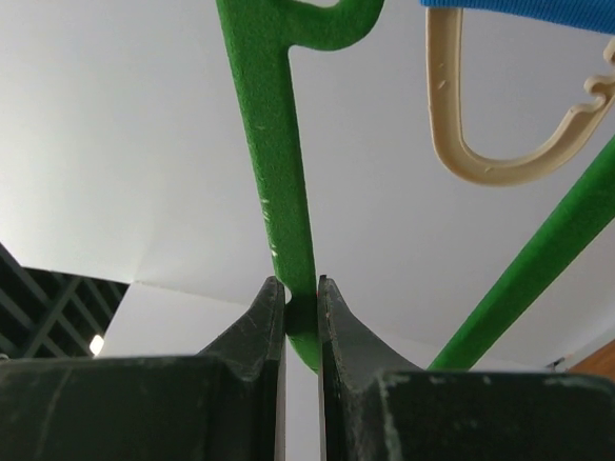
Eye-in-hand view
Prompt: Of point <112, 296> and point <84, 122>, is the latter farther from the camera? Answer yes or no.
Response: No.

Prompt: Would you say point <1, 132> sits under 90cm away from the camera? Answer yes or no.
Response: Yes.

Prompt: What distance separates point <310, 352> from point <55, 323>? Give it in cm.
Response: Approximately 286.6cm.

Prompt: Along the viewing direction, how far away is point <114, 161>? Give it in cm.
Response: Approximately 65.4cm.

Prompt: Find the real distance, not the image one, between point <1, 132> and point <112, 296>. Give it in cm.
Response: Approximately 272.4cm.

